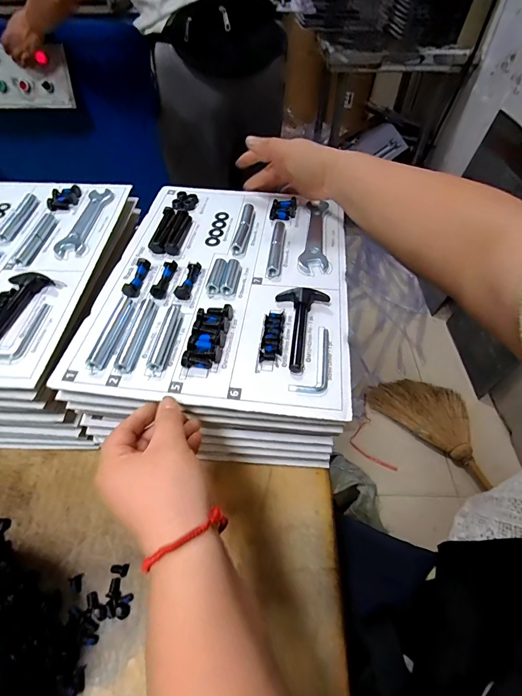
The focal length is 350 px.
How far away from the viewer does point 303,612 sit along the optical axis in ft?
1.196

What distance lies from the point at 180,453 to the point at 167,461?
0.040 ft

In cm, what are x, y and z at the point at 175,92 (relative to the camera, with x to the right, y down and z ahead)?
(-20.9, -62.3, 85.8)

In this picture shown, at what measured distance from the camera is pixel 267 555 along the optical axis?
0.397m

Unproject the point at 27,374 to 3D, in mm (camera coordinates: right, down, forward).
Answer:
(-225, 26, 339)

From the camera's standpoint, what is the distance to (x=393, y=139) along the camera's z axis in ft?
5.937

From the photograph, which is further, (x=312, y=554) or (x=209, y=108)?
(x=209, y=108)

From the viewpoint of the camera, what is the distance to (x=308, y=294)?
1.247 ft

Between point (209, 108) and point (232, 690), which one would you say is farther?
point (209, 108)

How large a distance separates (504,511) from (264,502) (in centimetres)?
25.4

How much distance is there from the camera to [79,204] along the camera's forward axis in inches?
20.98

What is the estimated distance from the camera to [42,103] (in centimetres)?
116.8

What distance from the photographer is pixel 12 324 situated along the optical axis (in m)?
0.381

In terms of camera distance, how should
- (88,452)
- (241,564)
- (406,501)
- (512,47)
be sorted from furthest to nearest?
(512,47), (406,501), (88,452), (241,564)

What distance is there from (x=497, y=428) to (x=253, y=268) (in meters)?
1.269

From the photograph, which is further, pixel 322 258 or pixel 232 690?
pixel 322 258

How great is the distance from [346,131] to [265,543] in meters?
2.169

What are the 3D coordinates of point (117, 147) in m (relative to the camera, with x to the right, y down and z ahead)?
(-0.553, -0.771, 1.354)

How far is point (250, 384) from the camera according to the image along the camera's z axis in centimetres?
32.7

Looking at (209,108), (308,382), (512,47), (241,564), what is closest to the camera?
(308,382)

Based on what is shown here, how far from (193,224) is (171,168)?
0.627 m

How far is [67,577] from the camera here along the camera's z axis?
375mm

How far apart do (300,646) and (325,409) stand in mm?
246
